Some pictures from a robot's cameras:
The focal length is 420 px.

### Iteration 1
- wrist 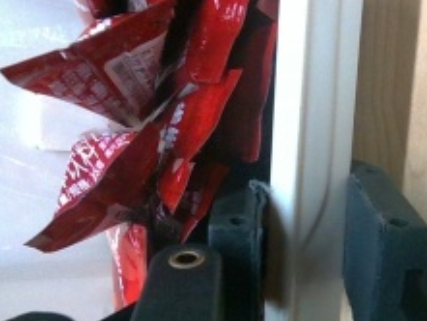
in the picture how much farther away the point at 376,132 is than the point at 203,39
That's about 5.8cm.
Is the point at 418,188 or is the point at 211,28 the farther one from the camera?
My answer is the point at 418,188.

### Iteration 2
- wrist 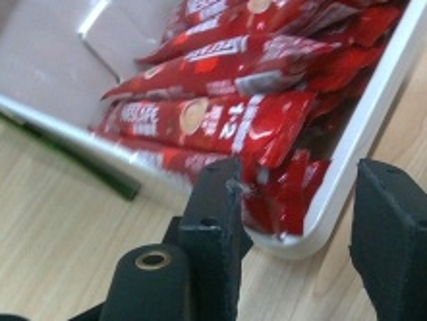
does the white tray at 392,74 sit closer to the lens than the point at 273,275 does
yes

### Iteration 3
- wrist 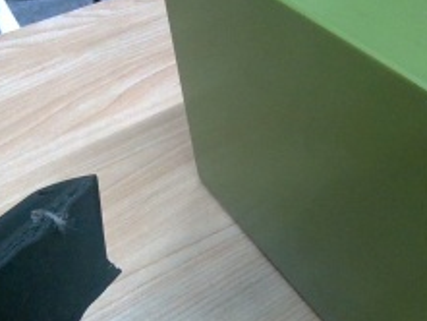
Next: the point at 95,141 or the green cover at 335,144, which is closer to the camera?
The green cover at 335,144, by the look of it.
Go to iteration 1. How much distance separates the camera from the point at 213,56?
6.9cm, roughly.
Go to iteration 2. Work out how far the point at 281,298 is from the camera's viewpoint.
It's about 18.3cm away.
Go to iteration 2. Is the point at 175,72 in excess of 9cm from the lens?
yes
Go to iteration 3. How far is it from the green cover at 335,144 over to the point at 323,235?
Around 4.0cm, point to point.
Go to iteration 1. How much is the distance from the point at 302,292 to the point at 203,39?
About 4.8cm, straight-line.
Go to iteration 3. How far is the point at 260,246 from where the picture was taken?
19.4cm.
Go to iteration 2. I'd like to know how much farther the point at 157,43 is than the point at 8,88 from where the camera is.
It's 5.4cm deeper.
